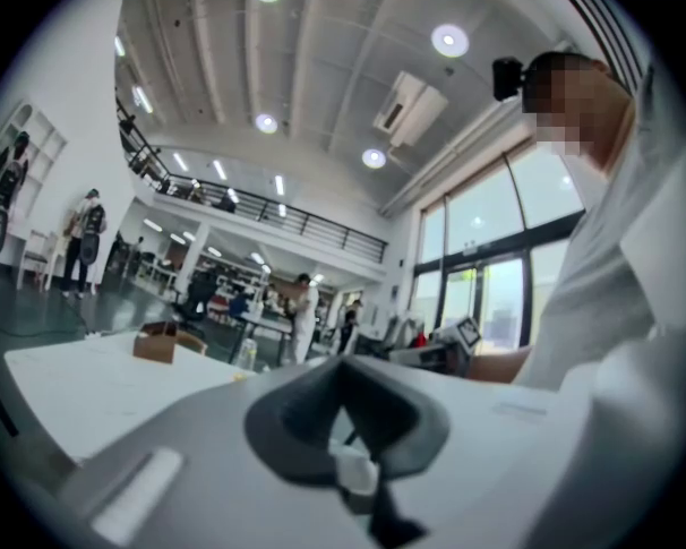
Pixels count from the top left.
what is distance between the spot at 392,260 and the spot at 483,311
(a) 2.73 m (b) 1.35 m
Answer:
a
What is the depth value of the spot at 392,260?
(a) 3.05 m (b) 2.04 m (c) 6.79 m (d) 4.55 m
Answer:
d
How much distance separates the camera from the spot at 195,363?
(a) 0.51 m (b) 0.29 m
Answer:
a
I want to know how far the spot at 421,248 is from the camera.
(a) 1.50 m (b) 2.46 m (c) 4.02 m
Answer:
c
